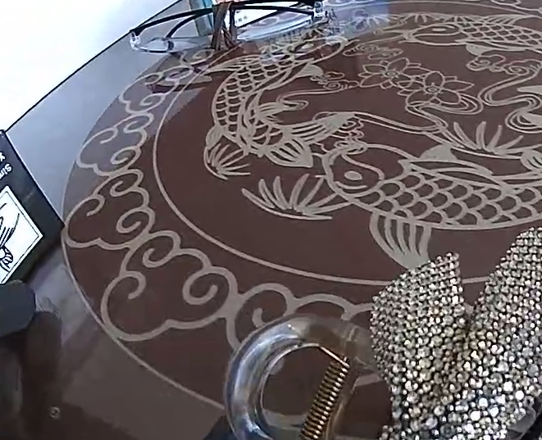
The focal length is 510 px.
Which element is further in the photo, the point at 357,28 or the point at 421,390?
the point at 357,28

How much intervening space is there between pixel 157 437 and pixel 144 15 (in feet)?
1.260

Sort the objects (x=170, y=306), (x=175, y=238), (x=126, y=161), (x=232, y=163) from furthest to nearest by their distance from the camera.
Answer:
(x=126, y=161), (x=232, y=163), (x=175, y=238), (x=170, y=306)

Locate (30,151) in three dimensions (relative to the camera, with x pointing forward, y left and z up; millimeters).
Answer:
(302, 160, 48)

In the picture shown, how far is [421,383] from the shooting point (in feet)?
0.242

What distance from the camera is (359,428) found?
0.393 feet

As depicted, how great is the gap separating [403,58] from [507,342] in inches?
8.28

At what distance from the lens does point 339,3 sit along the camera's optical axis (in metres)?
0.335

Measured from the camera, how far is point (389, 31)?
0.282 meters

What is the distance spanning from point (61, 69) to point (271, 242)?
11.54 inches

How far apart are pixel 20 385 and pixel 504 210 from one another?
0.187 meters

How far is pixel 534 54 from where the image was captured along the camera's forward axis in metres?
0.232

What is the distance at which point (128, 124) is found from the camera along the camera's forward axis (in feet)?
0.911

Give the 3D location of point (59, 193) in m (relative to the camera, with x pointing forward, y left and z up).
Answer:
(0.248, 0.112, 0.016)

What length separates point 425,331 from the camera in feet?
0.264

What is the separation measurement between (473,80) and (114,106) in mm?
211

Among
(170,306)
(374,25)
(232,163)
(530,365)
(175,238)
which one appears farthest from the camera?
(374,25)

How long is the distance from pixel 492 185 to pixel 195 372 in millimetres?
120

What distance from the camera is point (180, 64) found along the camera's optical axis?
0.322 m

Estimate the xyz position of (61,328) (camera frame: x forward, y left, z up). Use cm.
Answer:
(17.9, 8.3, -3.7)

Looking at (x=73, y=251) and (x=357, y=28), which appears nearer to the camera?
(x=73, y=251)

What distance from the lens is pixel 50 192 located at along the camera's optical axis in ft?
0.831

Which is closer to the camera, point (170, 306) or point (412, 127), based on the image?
point (170, 306)
